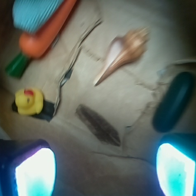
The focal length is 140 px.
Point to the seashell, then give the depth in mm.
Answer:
(124,52), 140 mm

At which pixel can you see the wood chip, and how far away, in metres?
(98,125), 0.165 metres

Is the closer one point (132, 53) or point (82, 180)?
point (132, 53)

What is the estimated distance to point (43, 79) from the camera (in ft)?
0.549

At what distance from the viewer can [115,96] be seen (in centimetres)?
16.5

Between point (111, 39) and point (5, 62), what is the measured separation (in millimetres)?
140

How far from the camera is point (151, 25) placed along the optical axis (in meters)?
0.157

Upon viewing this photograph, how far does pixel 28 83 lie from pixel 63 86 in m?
0.046

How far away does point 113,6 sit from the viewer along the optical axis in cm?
15.9

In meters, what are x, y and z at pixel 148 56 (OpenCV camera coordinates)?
(0.061, -0.050, 0.159)

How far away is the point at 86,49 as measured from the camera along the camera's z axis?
0.163 metres

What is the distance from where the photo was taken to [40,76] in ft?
0.550

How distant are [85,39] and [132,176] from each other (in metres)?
0.182

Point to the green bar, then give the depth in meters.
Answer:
[174, 101], 0.139 meters

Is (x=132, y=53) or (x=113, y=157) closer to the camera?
(x=132, y=53)

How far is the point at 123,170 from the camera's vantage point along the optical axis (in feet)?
0.547

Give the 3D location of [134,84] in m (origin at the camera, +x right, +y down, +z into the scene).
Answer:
(0.044, -0.016, 0.163)

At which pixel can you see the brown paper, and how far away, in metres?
[130,98], 0.164 metres

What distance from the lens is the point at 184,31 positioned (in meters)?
0.151

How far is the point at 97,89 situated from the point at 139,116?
6.1 cm

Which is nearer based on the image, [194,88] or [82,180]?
[194,88]
